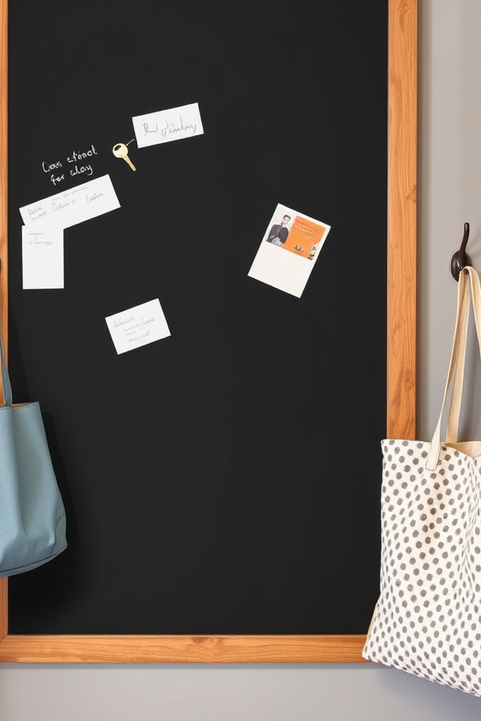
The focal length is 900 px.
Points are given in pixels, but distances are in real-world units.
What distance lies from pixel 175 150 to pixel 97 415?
24.4 inches

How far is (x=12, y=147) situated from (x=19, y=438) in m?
0.65

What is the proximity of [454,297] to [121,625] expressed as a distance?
3.48 feet

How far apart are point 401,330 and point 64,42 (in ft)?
3.26

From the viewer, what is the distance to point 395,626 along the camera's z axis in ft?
6.35

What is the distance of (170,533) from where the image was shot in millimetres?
2053

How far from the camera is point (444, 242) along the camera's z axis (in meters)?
2.05

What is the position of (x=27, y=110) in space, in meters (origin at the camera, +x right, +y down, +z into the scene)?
(-0.48, -0.56, 1.98)

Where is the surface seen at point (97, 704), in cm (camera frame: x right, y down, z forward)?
(-33, 78, 208)

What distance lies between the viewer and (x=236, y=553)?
2.06 metres

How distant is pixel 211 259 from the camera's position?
2.01 m

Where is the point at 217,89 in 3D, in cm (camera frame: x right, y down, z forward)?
(-5, -61, 199)

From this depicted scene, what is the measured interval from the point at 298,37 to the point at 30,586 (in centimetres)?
137

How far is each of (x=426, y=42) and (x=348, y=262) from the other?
1.74 ft

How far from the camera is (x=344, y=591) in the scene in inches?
82.0

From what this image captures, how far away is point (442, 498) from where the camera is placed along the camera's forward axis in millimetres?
1898

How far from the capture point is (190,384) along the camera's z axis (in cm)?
203

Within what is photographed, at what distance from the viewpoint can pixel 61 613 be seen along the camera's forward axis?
2.06 metres
